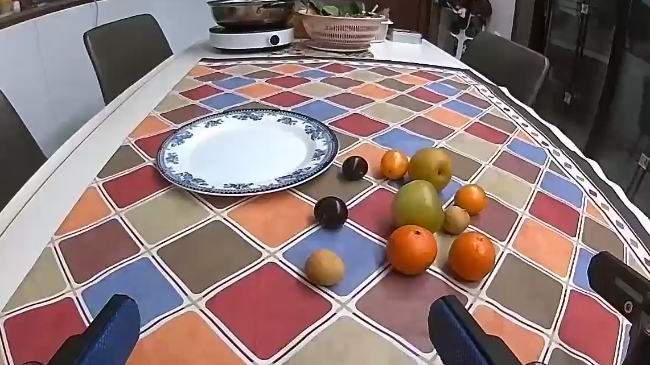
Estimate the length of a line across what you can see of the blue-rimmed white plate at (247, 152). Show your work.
Physical span ≈ 21.8 cm
Edges: (156, 163), (338, 140)
Span in the image = √((338 - 156)² + (163 - 140)²) = 183 px
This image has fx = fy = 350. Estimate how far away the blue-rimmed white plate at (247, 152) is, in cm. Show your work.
Depth = focal length × physical span / span in the image = 350 × 21.8 / 183 = 41.7 cm
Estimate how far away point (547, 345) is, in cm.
19.2
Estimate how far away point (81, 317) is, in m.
0.226
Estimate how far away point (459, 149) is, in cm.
43.7
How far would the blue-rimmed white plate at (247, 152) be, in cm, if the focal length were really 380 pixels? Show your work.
Depth = focal length × physical span / span in the image = 380 × 21.8 / 183 = 45.3 cm
